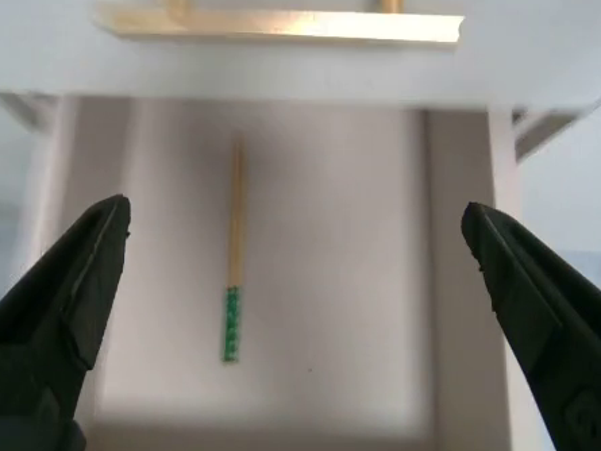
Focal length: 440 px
**I want the one farther from the camera, pixel (203, 77) or pixel (369, 413).**
pixel (369, 413)

**I want the one farther from the camera, pixel (95, 245) or pixel (116, 354).**
pixel (116, 354)

**What's the z-distance of pixel (118, 128) from the camera (inches)? Just the number.**
17.1

**need distance pixel (203, 77) to pixel (369, 413)
[inches] Just the number.**
13.2

